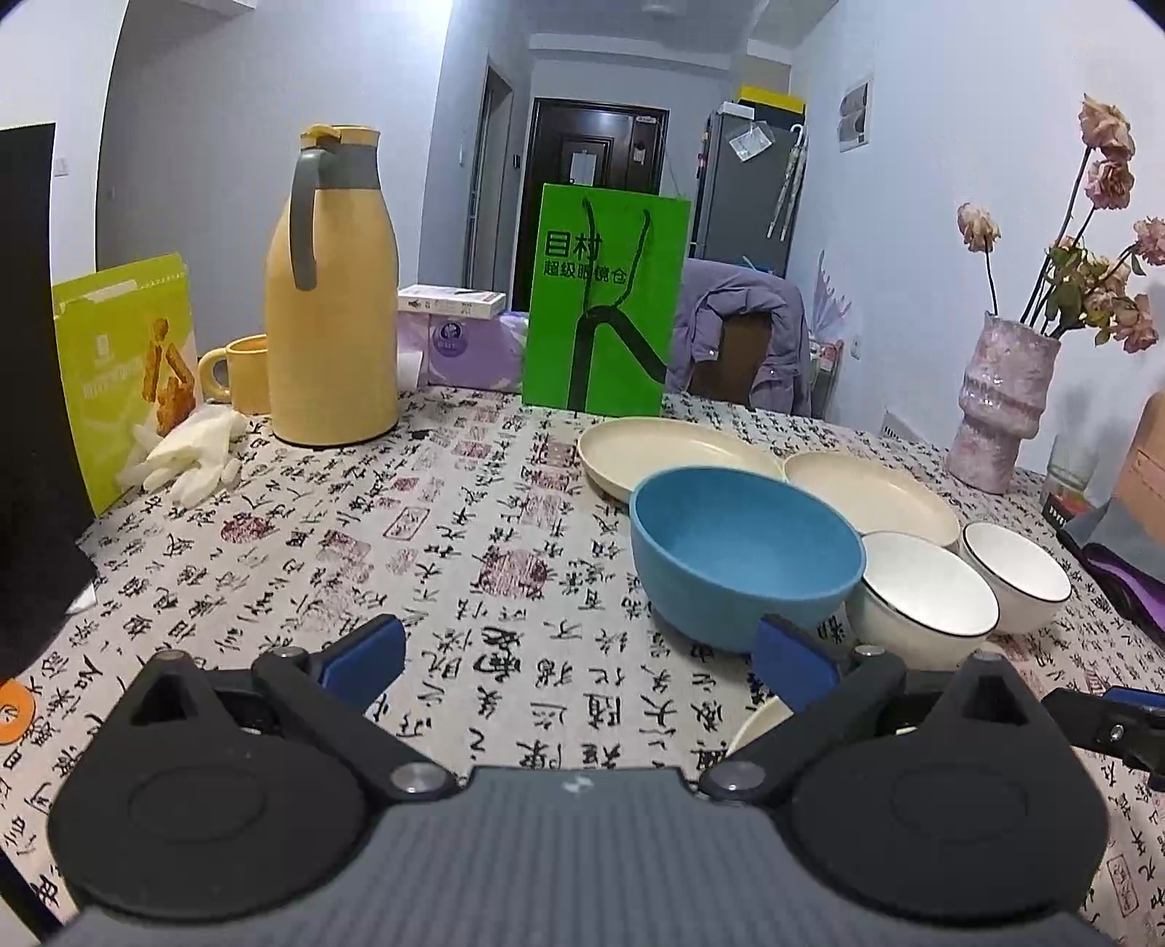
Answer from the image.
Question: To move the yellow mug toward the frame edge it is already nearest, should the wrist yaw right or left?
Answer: right

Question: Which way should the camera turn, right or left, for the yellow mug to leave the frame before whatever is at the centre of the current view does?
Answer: right

